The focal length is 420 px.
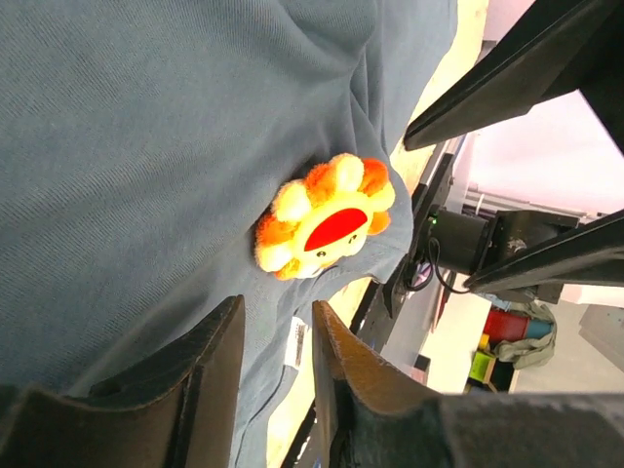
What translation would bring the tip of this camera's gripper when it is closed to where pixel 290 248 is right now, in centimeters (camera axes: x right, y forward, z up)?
(0.3, 2.1, 1.9)

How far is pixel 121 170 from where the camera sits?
0.101 m

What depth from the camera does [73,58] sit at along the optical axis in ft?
0.272

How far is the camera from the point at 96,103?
9.0 centimetres

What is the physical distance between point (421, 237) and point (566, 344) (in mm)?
2770

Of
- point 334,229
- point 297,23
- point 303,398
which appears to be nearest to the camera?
point 297,23

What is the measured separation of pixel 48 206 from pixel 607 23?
0.173 meters

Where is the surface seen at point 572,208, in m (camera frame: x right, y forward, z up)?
(0.450, 0.736, 0.045)

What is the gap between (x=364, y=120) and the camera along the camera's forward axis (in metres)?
0.218

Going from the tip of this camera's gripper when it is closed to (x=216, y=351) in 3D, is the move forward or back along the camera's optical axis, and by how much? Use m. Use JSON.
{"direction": "back", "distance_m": 0.055}

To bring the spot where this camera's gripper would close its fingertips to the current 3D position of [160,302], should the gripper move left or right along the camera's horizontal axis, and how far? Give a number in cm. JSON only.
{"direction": "left", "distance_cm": 3.5}

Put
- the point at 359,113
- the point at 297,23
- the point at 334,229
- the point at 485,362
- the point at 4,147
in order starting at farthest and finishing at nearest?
the point at 485,362, the point at 359,113, the point at 334,229, the point at 297,23, the point at 4,147

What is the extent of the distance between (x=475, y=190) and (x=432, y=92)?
0.481m

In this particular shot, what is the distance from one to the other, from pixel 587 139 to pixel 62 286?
0.721 meters

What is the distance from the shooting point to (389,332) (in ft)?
1.628

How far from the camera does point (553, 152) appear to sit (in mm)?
670

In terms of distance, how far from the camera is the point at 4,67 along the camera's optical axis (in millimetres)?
73

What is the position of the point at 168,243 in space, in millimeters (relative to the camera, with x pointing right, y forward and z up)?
(-43, 123, -3)

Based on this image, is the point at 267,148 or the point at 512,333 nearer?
the point at 267,148

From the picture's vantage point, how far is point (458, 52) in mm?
426

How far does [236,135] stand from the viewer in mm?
137

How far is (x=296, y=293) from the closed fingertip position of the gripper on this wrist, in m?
0.072

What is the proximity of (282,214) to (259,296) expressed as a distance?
45mm

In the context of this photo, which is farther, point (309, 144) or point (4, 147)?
point (309, 144)

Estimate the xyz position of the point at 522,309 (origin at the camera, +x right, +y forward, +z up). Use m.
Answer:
(1.336, 2.708, -0.481)

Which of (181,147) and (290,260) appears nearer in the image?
(181,147)

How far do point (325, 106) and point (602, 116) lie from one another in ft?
0.369
